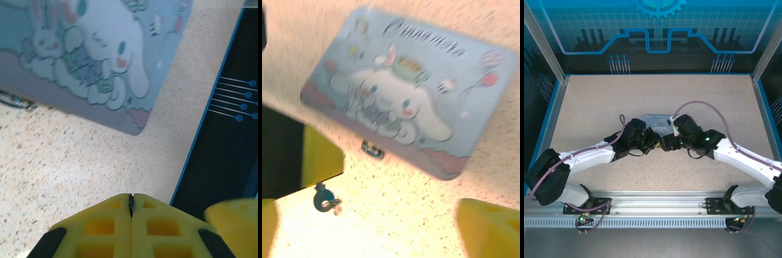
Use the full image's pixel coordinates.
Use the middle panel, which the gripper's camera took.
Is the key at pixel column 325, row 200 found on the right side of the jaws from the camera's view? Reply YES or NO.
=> NO.
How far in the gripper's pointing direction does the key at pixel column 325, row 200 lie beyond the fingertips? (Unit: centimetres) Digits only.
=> 3.3
